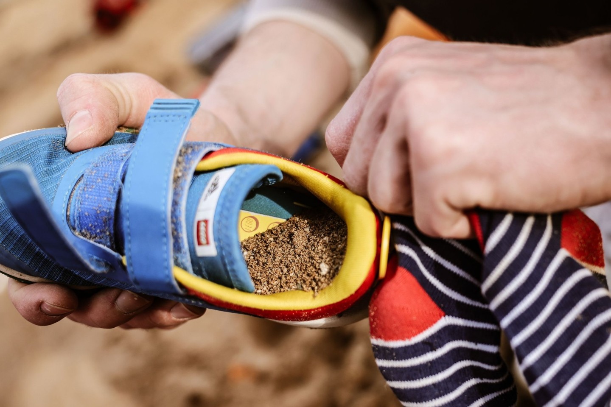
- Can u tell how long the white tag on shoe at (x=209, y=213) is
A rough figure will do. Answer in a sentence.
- It's about 4 cm long.
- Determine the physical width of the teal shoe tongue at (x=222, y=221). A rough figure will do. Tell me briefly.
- Something like 5 cm.
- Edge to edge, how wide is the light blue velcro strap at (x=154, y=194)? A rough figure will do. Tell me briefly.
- About 2 cm.
